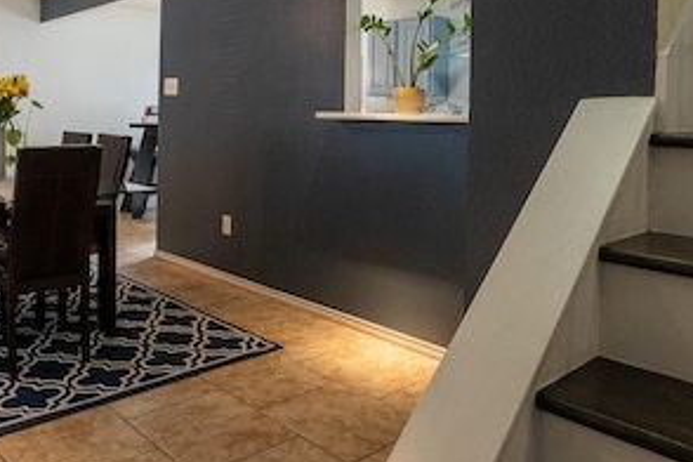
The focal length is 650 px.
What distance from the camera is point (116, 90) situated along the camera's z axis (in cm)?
675

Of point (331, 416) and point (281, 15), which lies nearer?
point (331, 416)

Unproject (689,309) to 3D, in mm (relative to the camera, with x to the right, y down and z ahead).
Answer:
(502, 108, 1151)

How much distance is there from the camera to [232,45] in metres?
4.13

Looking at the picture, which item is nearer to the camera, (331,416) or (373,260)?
(331,416)

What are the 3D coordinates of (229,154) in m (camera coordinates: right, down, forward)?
(-0.80, -0.52, 4.27)

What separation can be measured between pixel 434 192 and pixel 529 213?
211cm

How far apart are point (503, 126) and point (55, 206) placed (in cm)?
190

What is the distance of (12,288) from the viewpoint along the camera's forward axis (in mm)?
2577

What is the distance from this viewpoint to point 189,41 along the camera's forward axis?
4426 mm

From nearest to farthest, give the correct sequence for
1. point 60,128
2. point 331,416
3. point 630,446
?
point 630,446 < point 331,416 < point 60,128

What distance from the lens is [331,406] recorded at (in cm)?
272

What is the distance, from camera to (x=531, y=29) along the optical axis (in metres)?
1.48

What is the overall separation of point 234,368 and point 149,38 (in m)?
5.17

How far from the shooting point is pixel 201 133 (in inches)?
175

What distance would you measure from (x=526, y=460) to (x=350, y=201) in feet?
8.73

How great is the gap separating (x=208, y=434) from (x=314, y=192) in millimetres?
1719

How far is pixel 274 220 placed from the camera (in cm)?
404

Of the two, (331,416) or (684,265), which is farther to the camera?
(331,416)

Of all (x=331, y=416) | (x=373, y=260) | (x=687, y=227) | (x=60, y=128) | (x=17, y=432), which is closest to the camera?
(x=687, y=227)

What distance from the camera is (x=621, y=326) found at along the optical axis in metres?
1.20

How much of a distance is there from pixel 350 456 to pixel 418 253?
1259 millimetres

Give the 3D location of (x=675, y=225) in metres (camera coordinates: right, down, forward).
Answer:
(0.58, -0.02, 1.36)
